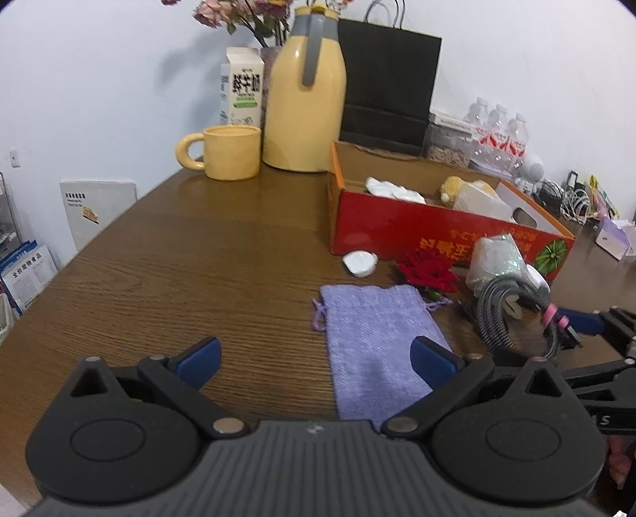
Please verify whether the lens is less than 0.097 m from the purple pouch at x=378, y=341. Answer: No.
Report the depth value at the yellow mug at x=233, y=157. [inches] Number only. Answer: 16.7
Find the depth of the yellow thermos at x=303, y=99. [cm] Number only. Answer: 43.2
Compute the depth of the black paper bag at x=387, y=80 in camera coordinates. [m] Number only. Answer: 0.521
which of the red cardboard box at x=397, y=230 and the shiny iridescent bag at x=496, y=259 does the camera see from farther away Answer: red cardboard box
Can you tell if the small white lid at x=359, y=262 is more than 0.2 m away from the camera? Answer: Yes.
